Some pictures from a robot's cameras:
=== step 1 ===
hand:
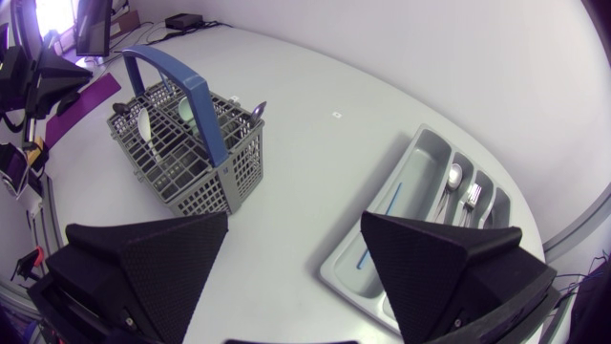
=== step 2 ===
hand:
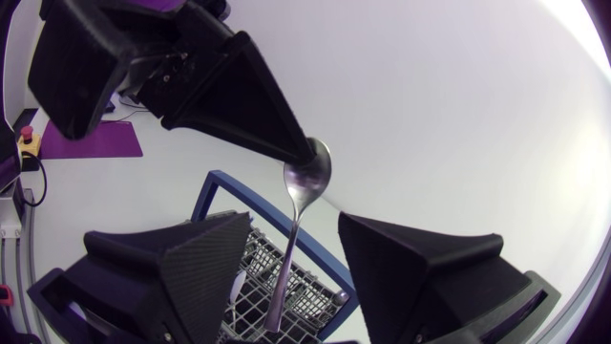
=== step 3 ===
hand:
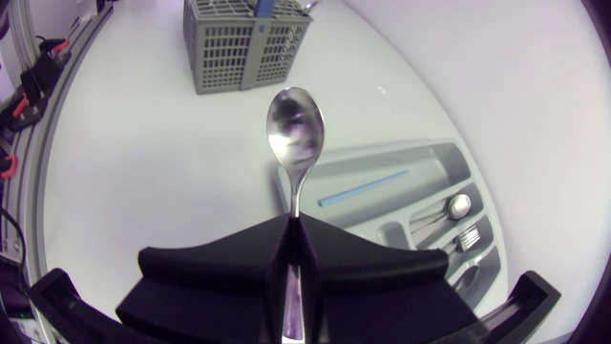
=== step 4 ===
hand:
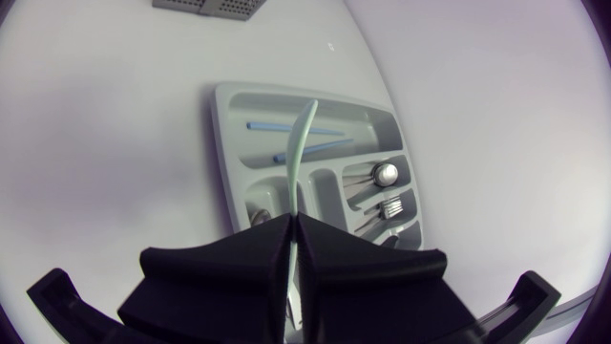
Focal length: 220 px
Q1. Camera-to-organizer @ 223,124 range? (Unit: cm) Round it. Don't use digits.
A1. Seventeen centimetres

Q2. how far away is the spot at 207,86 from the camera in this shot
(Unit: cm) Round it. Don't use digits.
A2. Twenty centimetres

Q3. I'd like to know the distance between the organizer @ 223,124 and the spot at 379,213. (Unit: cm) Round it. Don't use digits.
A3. Thirty-one centimetres

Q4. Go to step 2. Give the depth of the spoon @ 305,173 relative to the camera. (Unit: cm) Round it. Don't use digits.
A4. Thirteen centimetres

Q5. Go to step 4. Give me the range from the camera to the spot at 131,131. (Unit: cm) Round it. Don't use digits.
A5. Fourteen centimetres

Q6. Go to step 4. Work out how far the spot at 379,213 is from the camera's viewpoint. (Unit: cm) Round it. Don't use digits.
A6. Thirty-six centimetres

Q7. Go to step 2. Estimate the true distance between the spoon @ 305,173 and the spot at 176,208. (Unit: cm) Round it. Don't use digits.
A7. Forty-one centimetres

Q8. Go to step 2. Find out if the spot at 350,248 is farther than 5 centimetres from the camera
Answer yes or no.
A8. Yes

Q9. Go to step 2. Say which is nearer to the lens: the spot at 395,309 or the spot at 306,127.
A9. The spot at 395,309

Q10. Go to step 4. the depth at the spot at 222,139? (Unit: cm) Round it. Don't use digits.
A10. Seventeen centimetres

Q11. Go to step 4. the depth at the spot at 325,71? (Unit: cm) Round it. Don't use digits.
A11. Thirty-seven centimetres

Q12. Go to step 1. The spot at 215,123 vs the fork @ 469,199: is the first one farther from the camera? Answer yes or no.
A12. No

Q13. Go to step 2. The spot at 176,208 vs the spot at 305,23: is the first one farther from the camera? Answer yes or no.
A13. No

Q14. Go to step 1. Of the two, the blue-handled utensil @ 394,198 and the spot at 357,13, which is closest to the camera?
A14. The blue-handled utensil @ 394,198

